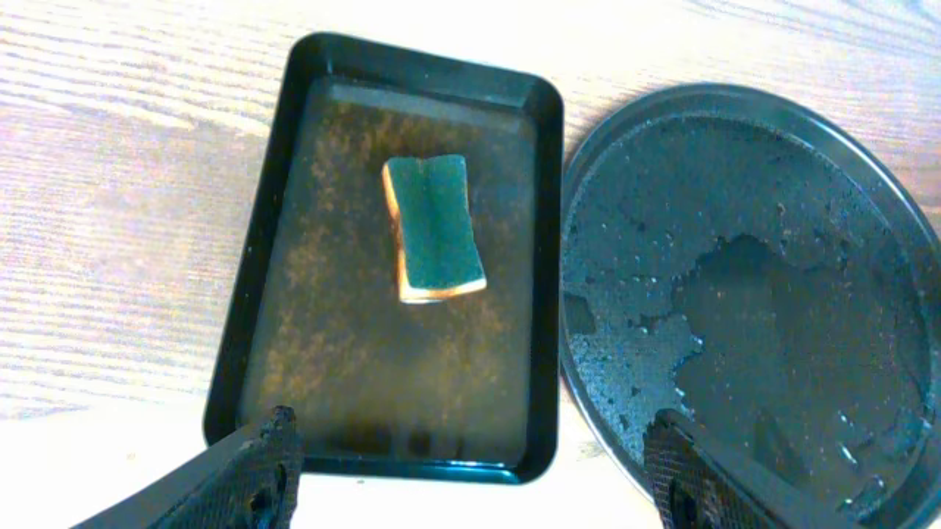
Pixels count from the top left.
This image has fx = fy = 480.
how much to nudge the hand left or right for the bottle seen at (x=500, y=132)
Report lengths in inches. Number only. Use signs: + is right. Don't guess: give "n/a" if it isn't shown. n/a
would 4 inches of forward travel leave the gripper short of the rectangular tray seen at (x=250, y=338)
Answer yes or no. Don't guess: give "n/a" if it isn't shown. yes
